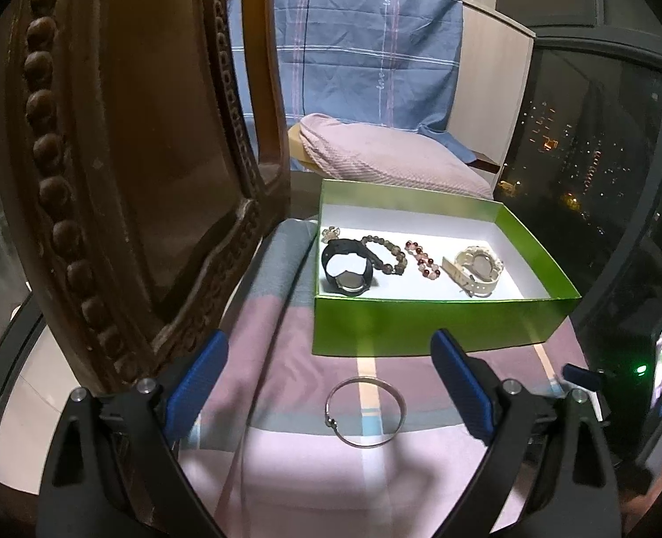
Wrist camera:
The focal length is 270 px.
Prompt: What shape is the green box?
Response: Rectangular, with an open top

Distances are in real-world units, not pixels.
Prompt: What is the direct line distance between the point at (215,295) and the point at (186,455)?
Response: About 10.0cm

Prompt: At what distance from the camera does the pink pillow @ (386,156) appear?
Response: About 41.2cm

Prompt: hey which is further back, the point at (460,395) or the striped pink-and-grey cloth @ (311,483)
Response: The striped pink-and-grey cloth @ (311,483)

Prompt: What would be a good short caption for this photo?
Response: Robot gripper reaching toward a bangle beside a jewelry box

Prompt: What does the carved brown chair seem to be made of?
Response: It seems to be made of dark, polished wood.

Prompt: Can you estimate how far the striped pink-and-grey cloth @ (311,483) is from the pink pillow @ (386,156)?
Response: About 43.9cm

